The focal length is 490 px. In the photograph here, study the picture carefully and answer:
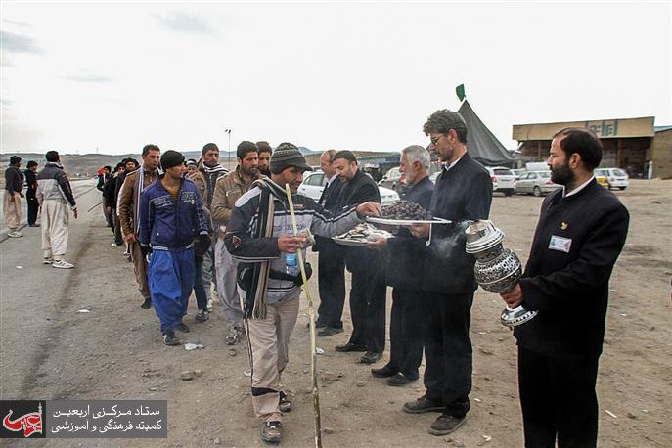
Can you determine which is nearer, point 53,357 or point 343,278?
point 53,357

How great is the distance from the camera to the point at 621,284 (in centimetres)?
770

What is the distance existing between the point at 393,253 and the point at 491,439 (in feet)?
5.36

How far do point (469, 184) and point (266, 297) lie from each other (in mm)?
1640

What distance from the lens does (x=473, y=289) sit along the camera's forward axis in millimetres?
3465

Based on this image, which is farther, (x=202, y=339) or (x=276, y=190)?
(x=202, y=339)

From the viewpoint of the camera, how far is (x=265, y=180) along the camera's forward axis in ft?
11.6

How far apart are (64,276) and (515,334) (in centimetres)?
815

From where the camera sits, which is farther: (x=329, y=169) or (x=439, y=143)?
(x=329, y=169)

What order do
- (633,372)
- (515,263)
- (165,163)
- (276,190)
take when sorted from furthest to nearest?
(165,163), (633,372), (276,190), (515,263)

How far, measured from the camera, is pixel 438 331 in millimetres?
3787

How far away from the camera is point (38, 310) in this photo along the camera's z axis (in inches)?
258

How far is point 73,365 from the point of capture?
4.82m

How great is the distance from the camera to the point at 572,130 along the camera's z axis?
2.62 m

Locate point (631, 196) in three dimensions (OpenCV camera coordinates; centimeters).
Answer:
(1468, -139, 2425)

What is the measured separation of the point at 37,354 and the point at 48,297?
239cm

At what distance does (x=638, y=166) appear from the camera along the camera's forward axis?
4288cm

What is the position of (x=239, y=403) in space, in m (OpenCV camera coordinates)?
(-0.80, 1.49, 4.05)

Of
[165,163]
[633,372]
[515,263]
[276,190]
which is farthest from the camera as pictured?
[165,163]

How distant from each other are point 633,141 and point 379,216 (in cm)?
4702

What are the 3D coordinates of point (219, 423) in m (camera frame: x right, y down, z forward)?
(-0.89, 1.53, 3.75)

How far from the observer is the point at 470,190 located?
133 inches

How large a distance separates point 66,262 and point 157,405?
6.75 metres
